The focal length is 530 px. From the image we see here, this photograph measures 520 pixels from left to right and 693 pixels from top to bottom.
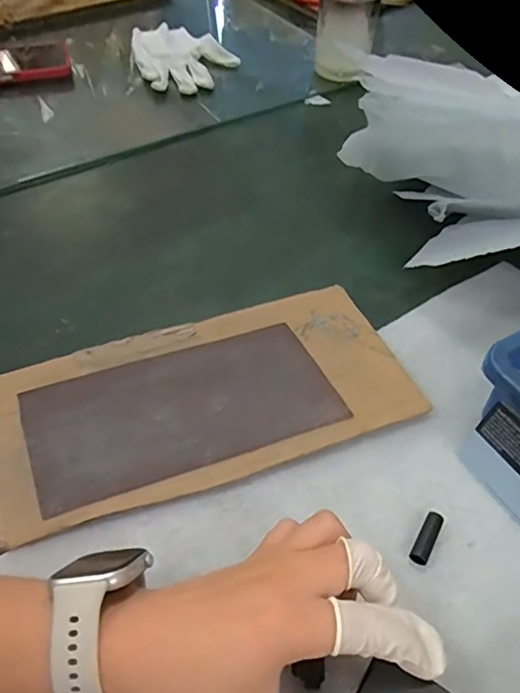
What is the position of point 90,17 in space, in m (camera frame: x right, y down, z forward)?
(-0.257, -0.498, 0.799)

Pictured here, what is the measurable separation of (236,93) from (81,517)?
53.1 cm

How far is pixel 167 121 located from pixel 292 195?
0.217 metres

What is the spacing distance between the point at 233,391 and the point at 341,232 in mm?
214

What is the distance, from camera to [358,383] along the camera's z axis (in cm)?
36.5

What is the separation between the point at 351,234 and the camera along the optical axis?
1.619 feet

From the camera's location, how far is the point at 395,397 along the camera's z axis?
1.172ft

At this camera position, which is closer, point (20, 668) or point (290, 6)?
point (20, 668)

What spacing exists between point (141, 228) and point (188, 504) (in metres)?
0.269

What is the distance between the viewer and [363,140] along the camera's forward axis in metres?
0.461

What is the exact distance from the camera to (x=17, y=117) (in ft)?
2.682

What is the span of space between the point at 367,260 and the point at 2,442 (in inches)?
12.72

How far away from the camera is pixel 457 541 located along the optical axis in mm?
309

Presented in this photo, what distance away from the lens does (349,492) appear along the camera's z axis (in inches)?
12.82

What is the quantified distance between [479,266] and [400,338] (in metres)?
0.111

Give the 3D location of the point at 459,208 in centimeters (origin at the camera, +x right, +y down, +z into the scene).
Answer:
(16.2, -11.2, 42.8)

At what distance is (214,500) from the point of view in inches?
12.51

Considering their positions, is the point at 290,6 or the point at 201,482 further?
the point at 290,6

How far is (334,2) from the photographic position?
0.605m

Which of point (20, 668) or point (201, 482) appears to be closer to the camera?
point (20, 668)

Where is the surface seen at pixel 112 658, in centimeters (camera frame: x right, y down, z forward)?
(-6.1, 12.9, 21.7)

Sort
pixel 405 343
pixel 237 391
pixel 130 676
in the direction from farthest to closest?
pixel 405 343, pixel 237 391, pixel 130 676

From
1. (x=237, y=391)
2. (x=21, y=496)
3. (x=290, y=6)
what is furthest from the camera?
(x=290, y=6)
